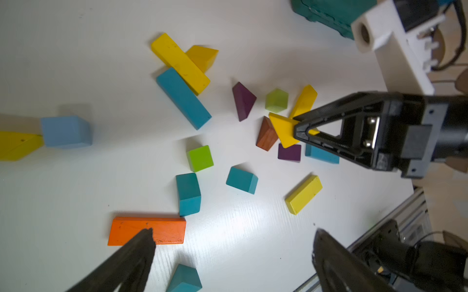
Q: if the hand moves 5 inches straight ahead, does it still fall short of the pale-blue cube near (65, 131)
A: no
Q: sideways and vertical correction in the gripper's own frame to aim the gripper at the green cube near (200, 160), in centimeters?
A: 4.6 centimeters to the left, 3.4 centimeters down
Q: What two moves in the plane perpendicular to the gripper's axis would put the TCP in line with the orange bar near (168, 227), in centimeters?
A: 8.8 centimeters to the left, 10.5 centimeters down
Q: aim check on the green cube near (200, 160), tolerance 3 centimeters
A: no
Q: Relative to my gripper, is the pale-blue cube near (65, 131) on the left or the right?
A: left
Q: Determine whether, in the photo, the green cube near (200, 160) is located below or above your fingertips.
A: above
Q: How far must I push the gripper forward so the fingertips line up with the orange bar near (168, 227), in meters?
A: 0.088 meters
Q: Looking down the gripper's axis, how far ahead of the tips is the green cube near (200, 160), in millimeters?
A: 134 millimeters
